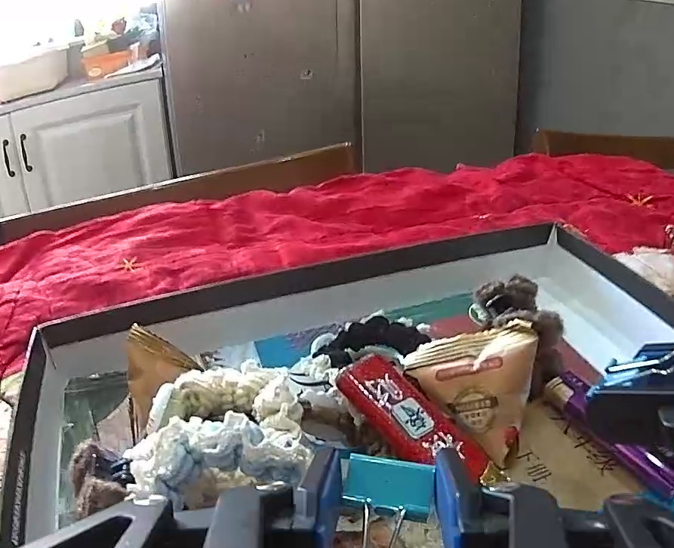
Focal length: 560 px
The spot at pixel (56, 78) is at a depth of 1450 millimeters.
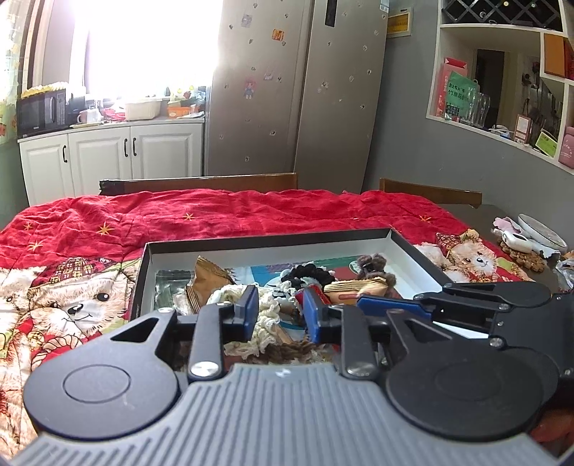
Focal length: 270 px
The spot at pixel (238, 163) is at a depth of 1281 millimeters.
